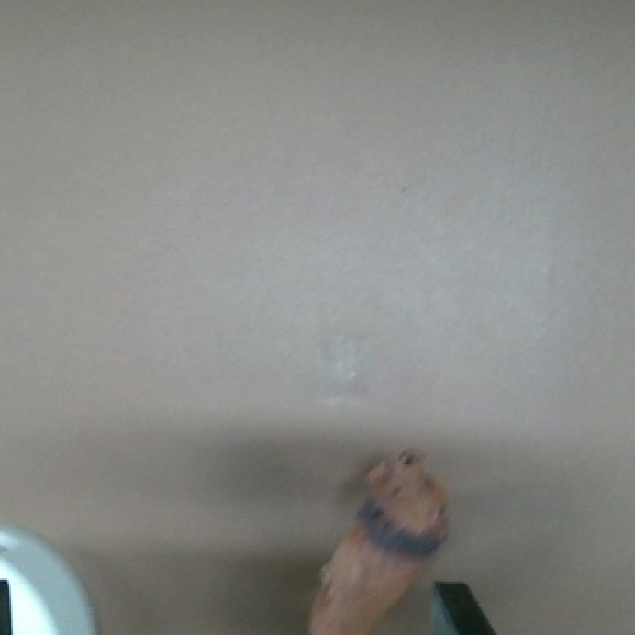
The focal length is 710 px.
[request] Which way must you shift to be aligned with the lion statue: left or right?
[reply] right
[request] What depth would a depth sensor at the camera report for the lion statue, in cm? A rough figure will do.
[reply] ~28 cm
